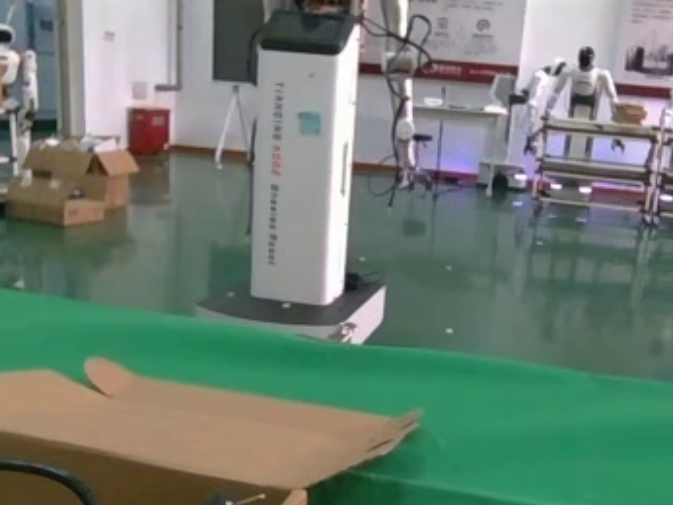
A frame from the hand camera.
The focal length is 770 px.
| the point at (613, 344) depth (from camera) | 3216 mm. |
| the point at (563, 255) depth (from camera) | 4708 mm. |
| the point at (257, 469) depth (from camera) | 471 mm. |
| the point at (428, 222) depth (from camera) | 5384 mm. |
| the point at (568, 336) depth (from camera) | 3277 mm. |
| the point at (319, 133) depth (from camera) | 2549 mm. |
